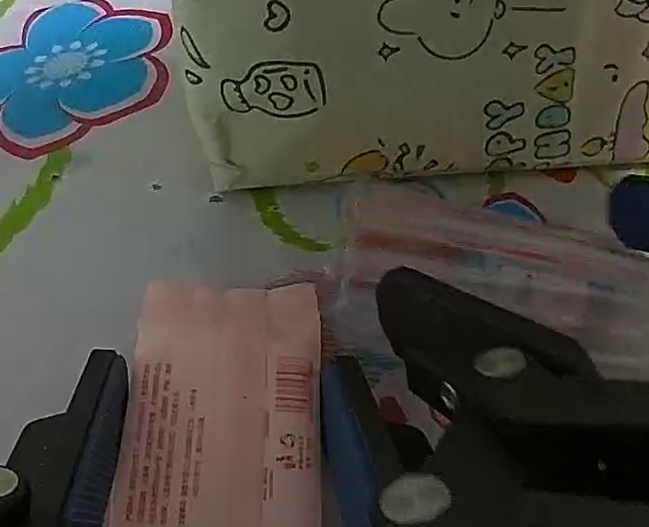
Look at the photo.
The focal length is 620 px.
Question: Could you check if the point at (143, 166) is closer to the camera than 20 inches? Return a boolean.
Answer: true

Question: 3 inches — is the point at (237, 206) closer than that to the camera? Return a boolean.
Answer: false

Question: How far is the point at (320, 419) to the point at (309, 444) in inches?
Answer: 0.2

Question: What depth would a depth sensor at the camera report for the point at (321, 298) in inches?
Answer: 5.7

